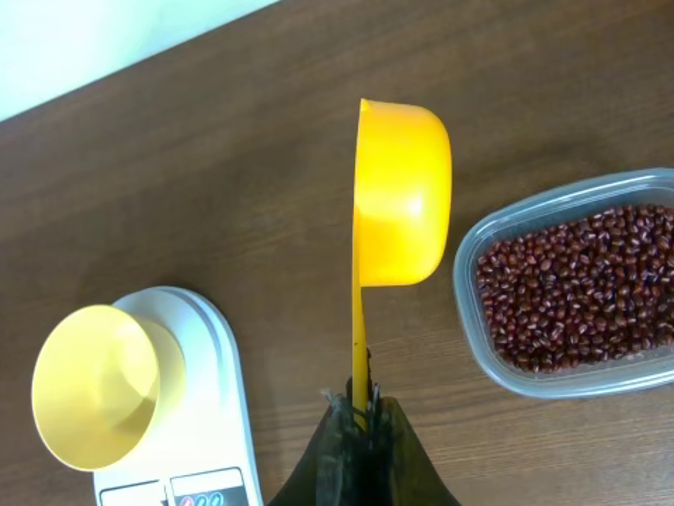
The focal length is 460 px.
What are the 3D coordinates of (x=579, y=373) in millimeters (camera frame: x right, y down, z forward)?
(151, 75, 272)

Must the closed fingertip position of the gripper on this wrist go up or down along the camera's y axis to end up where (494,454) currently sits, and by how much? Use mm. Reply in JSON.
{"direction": "down", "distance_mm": 112}

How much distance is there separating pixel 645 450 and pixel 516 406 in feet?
0.283

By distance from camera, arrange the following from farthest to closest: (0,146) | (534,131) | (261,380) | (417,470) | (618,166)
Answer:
(0,146), (261,380), (534,131), (618,166), (417,470)

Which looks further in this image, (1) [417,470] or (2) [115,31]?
(2) [115,31]

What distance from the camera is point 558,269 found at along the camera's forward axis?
288 millimetres

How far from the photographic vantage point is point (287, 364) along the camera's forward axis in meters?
0.392

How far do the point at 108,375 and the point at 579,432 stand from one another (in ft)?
1.236

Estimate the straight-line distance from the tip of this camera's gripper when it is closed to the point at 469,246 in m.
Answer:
0.205

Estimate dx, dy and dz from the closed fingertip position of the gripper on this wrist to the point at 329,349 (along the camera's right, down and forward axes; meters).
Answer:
(-0.013, 0.045, 0.286)

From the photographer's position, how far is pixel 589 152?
334 millimetres

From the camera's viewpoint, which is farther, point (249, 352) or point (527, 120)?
point (249, 352)

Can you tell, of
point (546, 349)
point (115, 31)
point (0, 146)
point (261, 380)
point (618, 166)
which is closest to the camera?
point (546, 349)

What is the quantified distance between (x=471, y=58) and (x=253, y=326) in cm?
29.9

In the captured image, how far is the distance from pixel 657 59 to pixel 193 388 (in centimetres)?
44.5

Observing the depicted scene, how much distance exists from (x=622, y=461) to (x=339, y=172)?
308 mm

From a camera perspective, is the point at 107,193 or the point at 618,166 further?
the point at 107,193

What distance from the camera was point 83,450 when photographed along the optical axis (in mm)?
360

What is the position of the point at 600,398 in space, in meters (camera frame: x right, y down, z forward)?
(0.184, 0.102, 0.304)

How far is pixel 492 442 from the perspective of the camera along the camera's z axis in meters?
0.325

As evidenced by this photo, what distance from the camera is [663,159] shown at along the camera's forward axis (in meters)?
0.315

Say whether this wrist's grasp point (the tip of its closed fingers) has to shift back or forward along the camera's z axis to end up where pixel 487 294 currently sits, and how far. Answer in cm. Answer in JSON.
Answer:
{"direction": "forward", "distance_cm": 20.3}

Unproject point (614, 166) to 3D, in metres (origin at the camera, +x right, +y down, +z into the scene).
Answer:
(0.208, -0.065, 0.326)

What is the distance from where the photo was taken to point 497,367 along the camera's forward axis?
266 mm

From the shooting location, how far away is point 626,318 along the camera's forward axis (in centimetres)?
26.8

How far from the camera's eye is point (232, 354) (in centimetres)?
38.9
